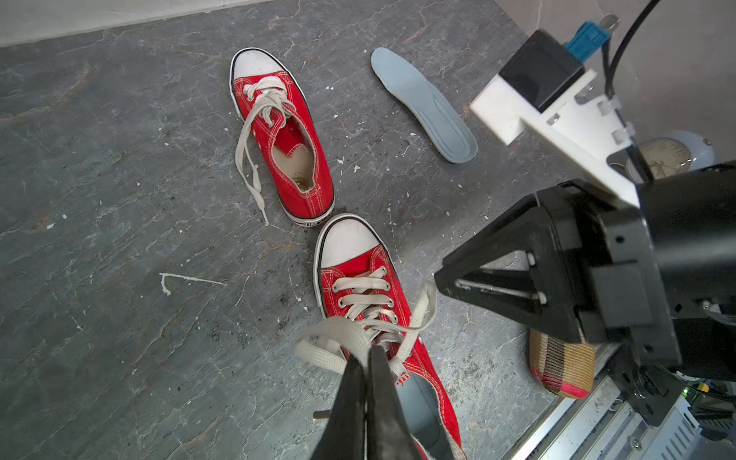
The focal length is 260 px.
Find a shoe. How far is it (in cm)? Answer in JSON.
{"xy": [303, 203], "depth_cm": 27.6}
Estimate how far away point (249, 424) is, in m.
0.243
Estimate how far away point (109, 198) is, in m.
0.294
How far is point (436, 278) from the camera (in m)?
0.181
